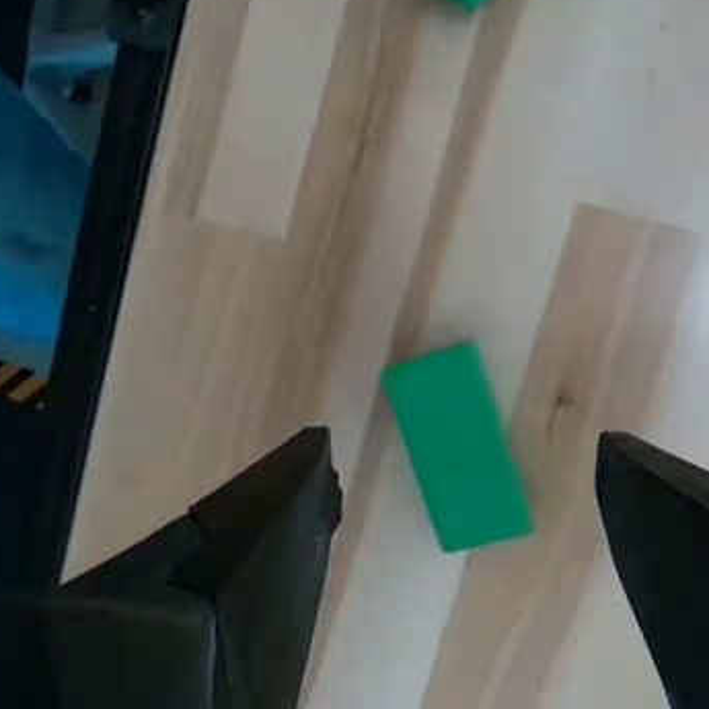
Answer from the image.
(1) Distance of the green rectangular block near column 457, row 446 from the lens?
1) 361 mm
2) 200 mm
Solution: 2) 200 mm
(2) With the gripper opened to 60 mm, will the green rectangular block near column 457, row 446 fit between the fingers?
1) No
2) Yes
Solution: 2) Yes
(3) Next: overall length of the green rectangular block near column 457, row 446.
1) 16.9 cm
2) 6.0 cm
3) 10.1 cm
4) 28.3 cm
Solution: 2) 6.0 cm
